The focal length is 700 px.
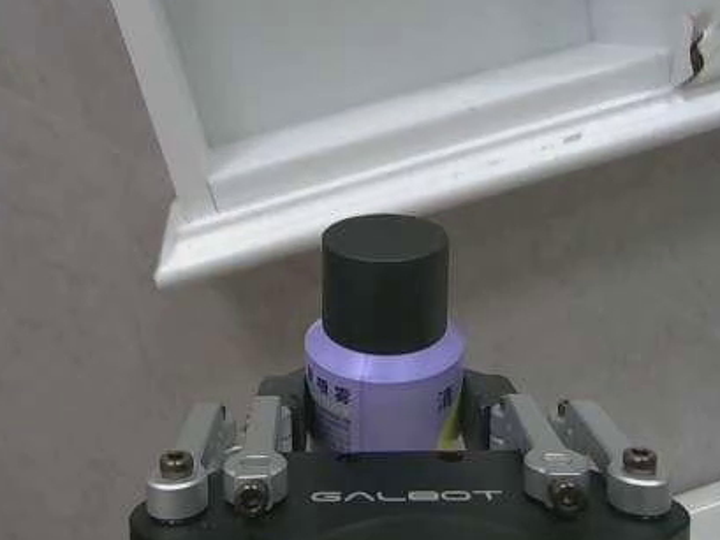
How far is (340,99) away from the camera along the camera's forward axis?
1.360ft

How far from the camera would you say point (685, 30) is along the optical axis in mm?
349

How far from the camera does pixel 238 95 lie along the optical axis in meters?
0.40

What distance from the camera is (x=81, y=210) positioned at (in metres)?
0.41

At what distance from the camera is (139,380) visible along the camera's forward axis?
46.3cm

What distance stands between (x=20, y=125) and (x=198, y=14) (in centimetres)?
12.3

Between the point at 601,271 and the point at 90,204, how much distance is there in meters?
0.34

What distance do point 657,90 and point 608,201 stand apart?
11.9 cm

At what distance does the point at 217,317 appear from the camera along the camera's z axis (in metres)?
0.45

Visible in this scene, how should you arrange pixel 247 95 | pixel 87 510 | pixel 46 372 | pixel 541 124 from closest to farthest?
pixel 541 124 < pixel 247 95 < pixel 46 372 < pixel 87 510

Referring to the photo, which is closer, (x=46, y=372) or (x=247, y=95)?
(x=247, y=95)

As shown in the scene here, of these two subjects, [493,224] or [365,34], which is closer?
[365,34]

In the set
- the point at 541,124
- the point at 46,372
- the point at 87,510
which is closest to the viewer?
the point at 541,124

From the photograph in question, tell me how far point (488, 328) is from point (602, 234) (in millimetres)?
102

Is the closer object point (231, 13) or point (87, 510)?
point (231, 13)

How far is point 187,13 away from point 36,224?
6.19 inches

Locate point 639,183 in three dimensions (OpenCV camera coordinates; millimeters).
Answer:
(191, -59, 474)

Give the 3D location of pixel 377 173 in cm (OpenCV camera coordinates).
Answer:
(0.9, -4.9, 34.9)

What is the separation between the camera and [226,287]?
0.44 m

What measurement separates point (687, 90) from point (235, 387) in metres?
0.33

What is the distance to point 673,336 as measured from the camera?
52.2 centimetres

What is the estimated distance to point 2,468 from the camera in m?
0.47

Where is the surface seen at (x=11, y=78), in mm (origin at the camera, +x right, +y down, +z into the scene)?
(-198, -109, 383)
